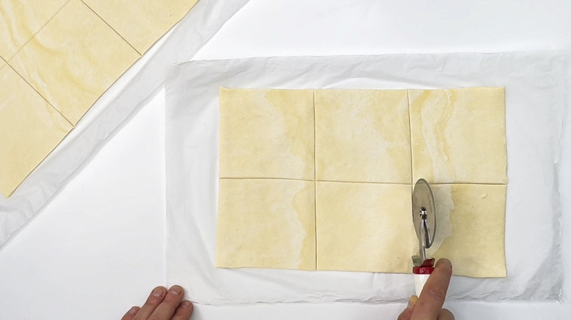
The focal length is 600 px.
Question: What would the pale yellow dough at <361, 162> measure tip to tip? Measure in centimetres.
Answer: 36.2 cm.

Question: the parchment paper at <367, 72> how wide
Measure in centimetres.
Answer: 31.4 cm.

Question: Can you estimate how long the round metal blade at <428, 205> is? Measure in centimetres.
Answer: 8.3 cm.

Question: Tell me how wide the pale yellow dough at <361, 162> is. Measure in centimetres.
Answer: 22.8 cm.

